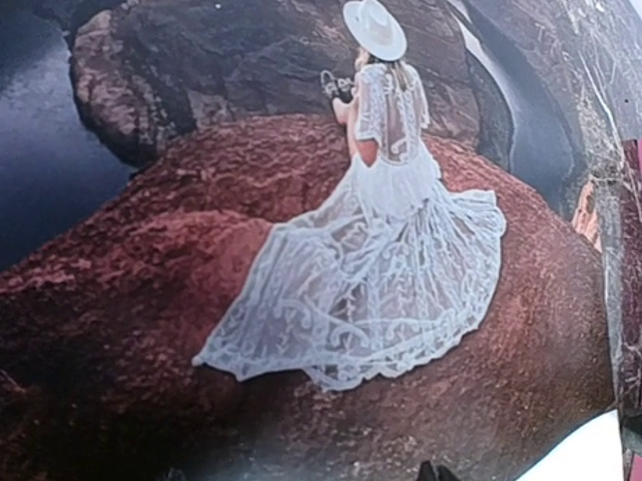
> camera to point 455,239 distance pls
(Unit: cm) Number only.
15.1
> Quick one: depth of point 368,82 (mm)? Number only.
136
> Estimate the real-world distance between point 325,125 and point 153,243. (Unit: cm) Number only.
5.6
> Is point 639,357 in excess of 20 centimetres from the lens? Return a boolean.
true
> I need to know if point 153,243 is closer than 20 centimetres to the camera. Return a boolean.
true
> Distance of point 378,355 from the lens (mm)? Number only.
129
